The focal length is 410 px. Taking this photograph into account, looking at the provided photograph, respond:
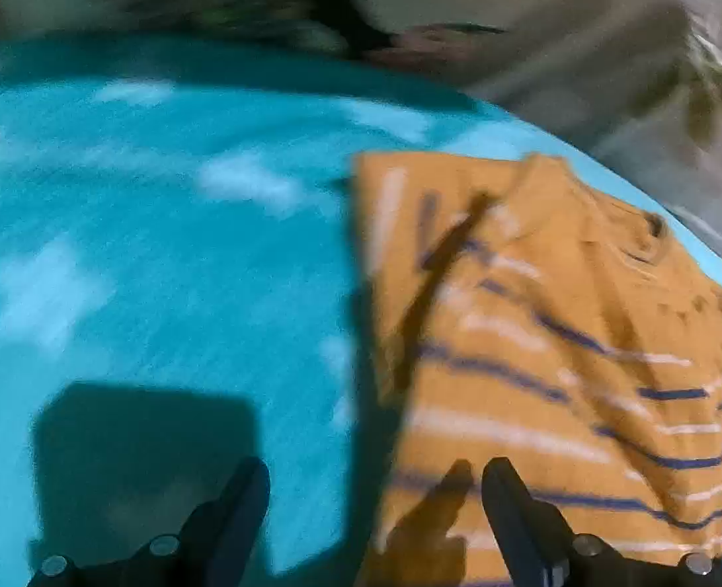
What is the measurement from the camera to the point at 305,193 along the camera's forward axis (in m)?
0.193

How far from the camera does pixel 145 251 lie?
0.519 feet

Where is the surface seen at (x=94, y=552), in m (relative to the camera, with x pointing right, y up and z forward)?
(-0.104, -0.092, 0.105)

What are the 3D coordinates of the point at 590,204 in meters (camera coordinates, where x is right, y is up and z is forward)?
(0.154, 0.066, 0.242)

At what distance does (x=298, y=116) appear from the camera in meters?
0.212

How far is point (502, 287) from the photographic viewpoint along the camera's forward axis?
0.175 metres

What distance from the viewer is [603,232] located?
0.244 metres

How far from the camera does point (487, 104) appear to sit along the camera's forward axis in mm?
281

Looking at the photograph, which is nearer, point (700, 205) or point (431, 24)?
point (431, 24)

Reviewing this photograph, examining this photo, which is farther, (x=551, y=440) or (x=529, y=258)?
(x=529, y=258)

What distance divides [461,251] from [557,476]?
0.105 metres

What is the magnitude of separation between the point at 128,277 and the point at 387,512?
0.137 metres

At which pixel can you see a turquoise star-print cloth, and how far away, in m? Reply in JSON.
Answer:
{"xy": [85, 284], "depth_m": 0.144}

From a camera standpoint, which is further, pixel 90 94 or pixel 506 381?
pixel 90 94

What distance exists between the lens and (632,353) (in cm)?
18.2

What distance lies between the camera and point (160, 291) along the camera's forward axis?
0.505 ft

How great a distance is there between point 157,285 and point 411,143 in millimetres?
162

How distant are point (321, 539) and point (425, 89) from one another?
0.899ft

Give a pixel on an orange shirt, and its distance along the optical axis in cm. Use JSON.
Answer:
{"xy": [548, 389], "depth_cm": 16.1}
